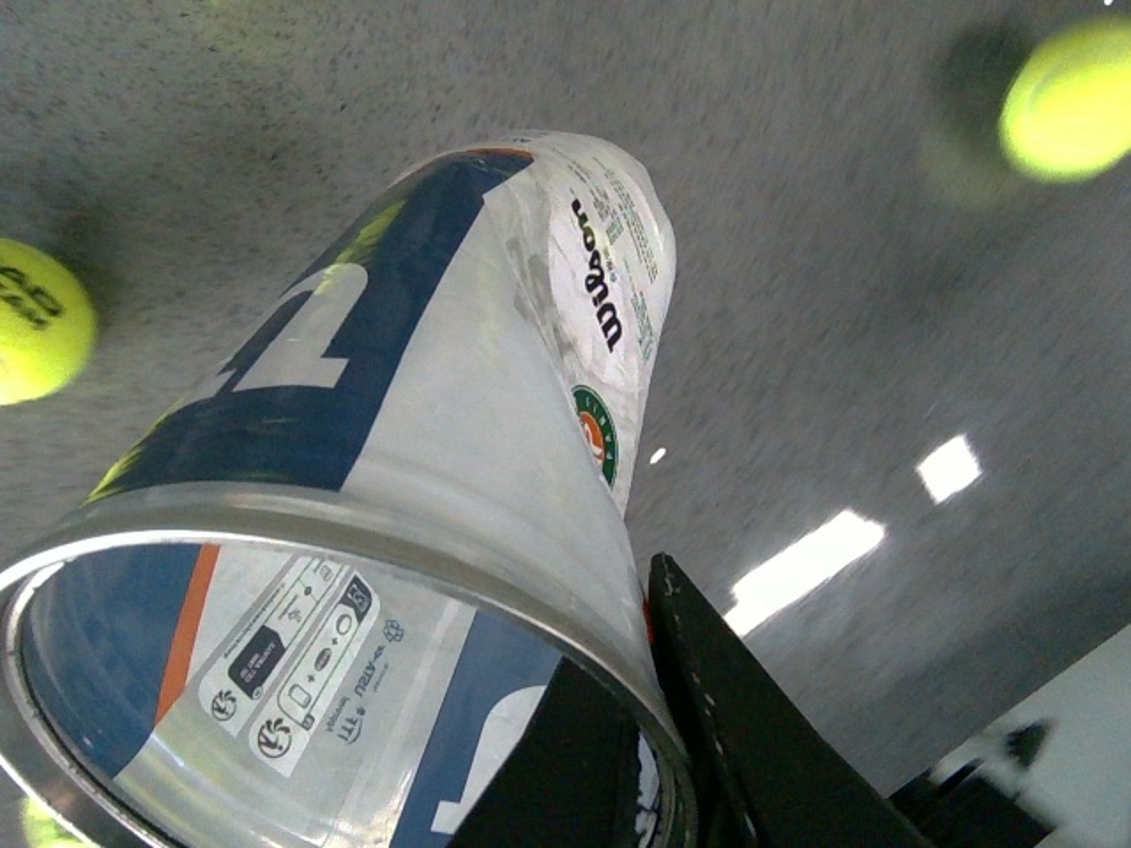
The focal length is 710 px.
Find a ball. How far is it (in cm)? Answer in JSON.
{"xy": [45, 304], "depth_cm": 28.0}
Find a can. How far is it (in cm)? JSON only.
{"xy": [296, 628], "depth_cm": 12.2}
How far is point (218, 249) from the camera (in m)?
0.32
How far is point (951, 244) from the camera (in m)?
0.38
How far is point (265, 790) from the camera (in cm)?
11.0
